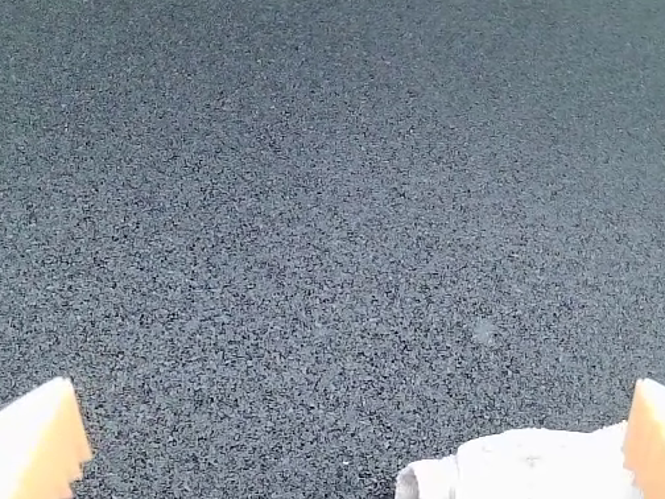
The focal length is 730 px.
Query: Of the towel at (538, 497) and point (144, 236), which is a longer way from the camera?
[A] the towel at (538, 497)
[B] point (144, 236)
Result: [B] point (144, 236)
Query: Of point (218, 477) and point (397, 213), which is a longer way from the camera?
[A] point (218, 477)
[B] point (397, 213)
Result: [B] point (397, 213)
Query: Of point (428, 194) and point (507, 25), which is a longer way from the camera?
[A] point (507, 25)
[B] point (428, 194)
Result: [A] point (507, 25)
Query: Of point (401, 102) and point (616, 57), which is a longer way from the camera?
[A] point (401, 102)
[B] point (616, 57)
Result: [B] point (616, 57)
